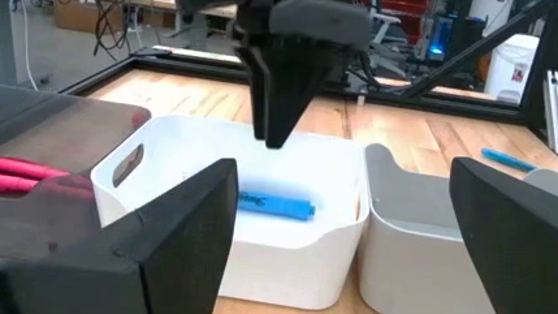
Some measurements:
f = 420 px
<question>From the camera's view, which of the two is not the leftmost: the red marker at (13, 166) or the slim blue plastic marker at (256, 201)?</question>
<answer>The slim blue plastic marker</answer>
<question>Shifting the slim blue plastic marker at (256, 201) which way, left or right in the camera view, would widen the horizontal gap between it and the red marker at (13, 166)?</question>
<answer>Right</answer>
